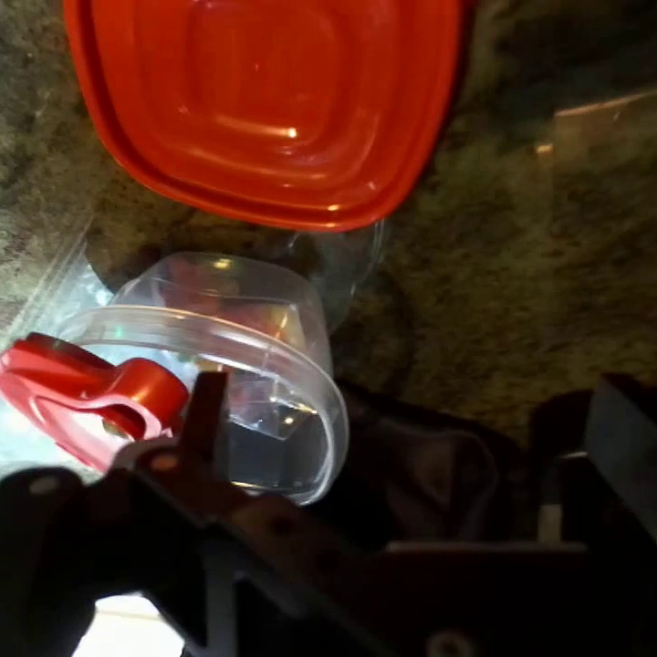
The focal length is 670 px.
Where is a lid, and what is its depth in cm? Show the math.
Pixel: (267, 81)
Opposite edges: (90, 115), (445, 115)
Span in pixels = 445 - 90 = 355 px
Actual span ≈ 16.1 cm
Depth = focal length · actual span / span in pixels = 670 · 16.1 / 355 = 30.4 cm
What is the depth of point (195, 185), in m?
0.339
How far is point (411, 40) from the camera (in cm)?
25.7
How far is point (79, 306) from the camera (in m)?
0.466
